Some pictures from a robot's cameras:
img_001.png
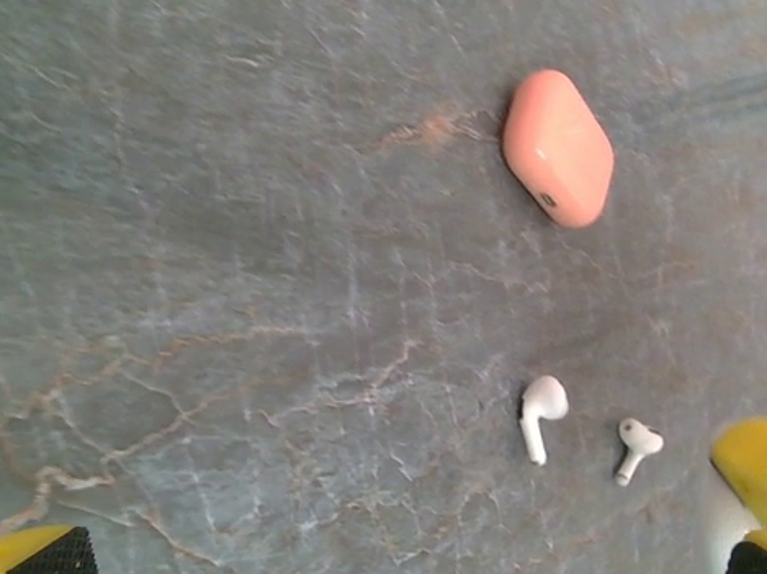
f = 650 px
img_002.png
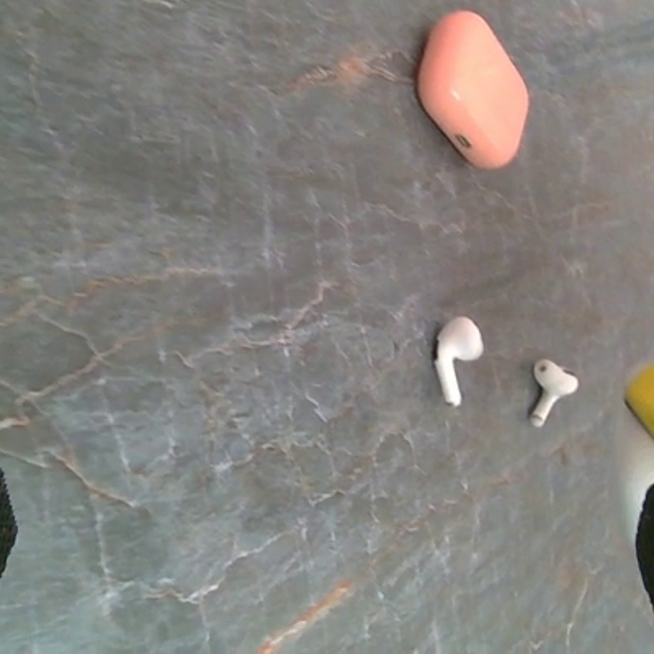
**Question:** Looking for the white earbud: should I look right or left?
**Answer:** Right

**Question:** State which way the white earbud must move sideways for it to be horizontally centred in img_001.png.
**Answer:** Left

